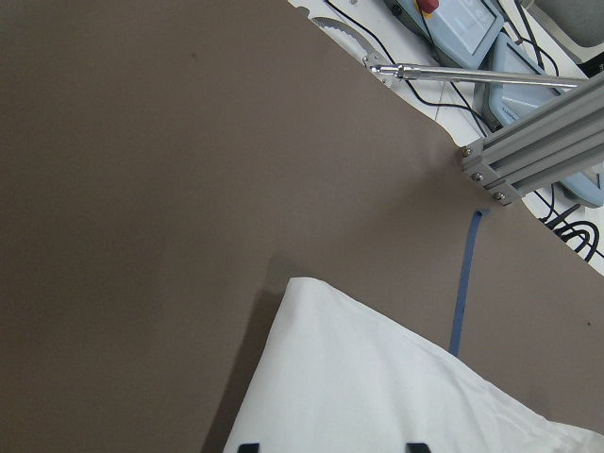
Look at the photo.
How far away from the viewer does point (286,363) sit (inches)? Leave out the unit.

9.6

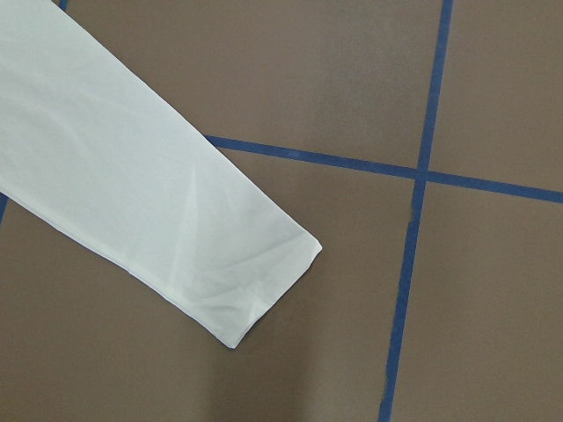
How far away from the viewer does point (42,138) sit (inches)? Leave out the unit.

16.3

